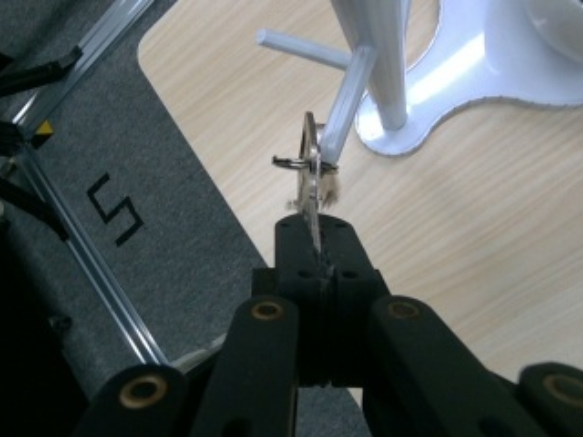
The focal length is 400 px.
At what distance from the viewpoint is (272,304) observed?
75 millimetres

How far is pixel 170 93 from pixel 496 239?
0.31m

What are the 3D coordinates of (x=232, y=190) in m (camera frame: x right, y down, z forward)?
(-0.054, -0.025, 0.356)

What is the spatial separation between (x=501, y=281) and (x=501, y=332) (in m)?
0.04

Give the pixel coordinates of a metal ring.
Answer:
[303, 164]

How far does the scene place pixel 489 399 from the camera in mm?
53

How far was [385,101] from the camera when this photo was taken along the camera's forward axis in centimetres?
21.5

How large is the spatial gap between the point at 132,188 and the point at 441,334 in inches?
45.10

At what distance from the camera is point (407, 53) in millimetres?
310

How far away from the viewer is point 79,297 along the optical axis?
117.3 cm

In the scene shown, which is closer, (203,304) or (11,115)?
(203,304)

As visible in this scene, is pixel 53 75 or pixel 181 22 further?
pixel 53 75

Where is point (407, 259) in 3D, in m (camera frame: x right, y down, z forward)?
(0.092, 0.033, 0.317)

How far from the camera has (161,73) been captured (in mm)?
372

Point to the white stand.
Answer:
(403, 82)

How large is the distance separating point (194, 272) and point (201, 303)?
0.280 feet

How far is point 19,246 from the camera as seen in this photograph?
123.4 cm

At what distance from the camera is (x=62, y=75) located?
113.0 cm

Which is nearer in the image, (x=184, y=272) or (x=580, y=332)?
(x=580, y=332)
